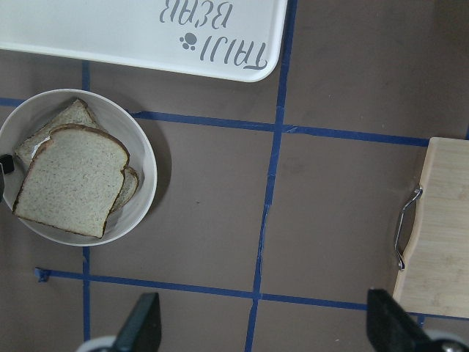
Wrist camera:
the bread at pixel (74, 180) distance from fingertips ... 319 millimeters
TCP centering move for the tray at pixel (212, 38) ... 40 millimeters to the left, 192 millimeters up
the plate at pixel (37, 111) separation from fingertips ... 377 millimeters
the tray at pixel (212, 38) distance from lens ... 403 millimeters
